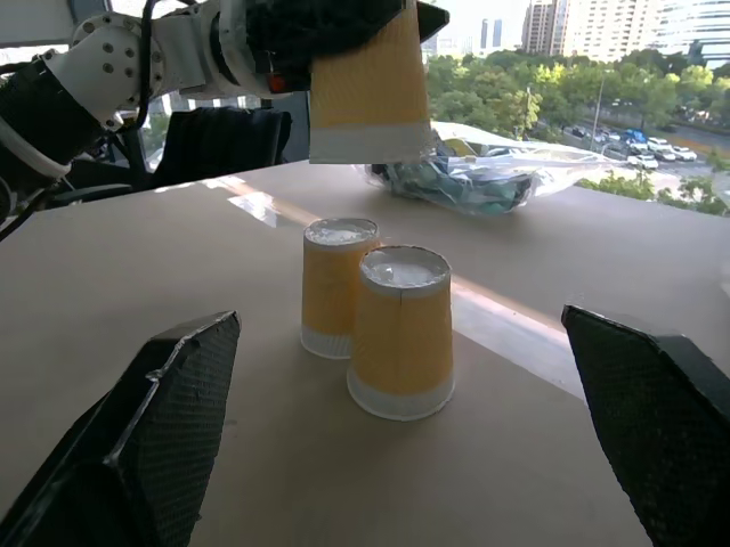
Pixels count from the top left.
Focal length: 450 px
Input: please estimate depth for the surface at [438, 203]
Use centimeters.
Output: 61.9
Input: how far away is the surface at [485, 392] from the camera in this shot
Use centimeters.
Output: 28.2
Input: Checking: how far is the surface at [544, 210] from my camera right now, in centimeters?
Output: 57.9
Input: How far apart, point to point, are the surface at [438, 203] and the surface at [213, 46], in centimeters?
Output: 39.2
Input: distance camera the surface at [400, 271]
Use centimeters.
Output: 26.0
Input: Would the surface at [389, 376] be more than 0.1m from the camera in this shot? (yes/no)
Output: Yes.
